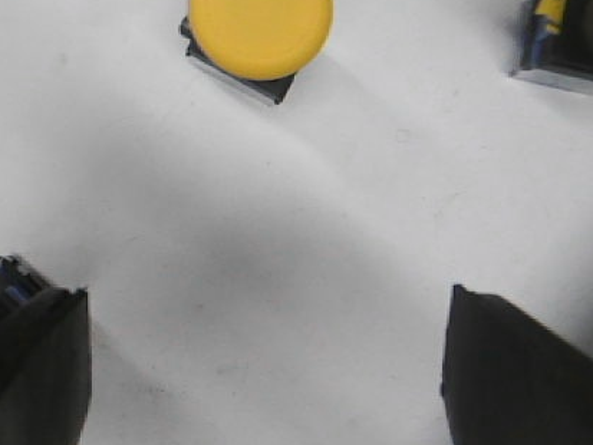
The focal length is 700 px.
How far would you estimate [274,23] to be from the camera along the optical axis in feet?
0.591

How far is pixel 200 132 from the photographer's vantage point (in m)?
0.254

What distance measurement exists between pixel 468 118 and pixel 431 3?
0.147 feet

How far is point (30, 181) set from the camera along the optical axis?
24.9cm

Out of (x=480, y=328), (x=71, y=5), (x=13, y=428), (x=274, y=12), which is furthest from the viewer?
(x=71, y=5)

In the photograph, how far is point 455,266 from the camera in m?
0.267

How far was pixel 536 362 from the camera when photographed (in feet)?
0.308

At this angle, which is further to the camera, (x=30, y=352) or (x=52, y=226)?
(x=52, y=226)

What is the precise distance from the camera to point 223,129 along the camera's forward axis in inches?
10.03

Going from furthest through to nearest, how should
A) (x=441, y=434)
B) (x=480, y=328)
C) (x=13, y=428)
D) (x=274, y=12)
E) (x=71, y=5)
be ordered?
(x=441, y=434)
(x=71, y=5)
(x=274, y=12)
(x=480, y=328)
(x=13, y=428)

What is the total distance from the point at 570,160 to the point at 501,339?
0.606 ft

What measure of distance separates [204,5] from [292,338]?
13.1 cm

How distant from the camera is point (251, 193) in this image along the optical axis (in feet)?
0.844

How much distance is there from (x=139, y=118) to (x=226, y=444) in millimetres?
123

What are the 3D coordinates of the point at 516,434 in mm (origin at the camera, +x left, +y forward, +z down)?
(-29, 97, 28)

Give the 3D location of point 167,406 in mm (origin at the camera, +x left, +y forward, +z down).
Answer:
(47, 260, 67)

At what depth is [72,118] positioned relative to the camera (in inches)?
9.79

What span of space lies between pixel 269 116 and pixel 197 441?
0.121 meters

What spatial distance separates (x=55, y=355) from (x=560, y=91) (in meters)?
0.223

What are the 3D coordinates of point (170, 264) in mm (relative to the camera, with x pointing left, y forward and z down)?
(46, 256, 15)

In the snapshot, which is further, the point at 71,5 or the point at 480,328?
the point at 71,5

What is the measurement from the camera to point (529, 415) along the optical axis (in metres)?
0.094
